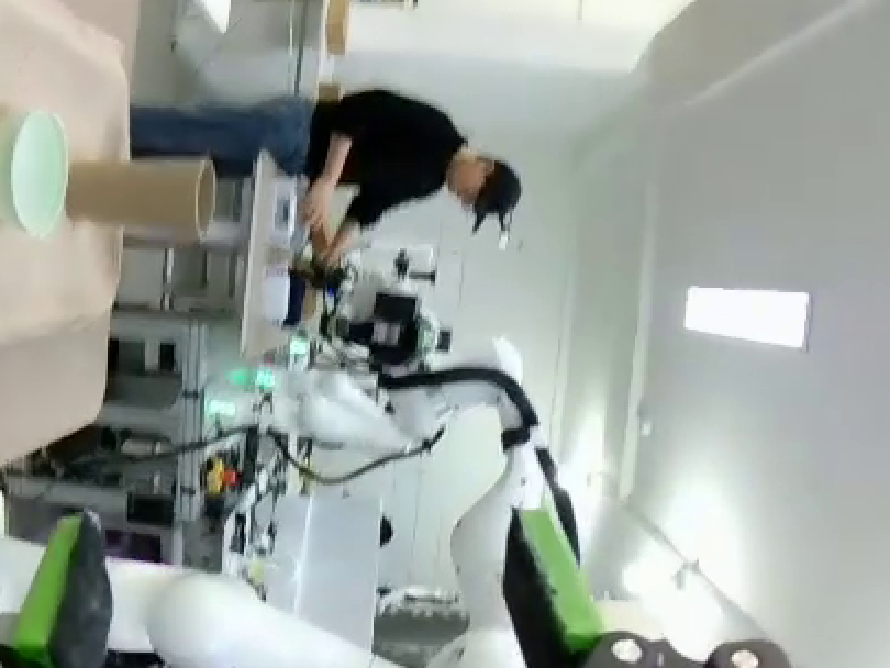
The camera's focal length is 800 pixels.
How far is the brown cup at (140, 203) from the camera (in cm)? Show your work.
True span ~ 7.4 cm
Edges: (140, 161), (140, 229)
Span in pixels = 229 - 161 = 68 px
Distance = focal length * true span / span in pixels = 800 * 7.4 / 68 = 87.1 cm
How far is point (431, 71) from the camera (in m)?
4.338
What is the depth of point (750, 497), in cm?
249.1
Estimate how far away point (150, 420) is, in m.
2.328
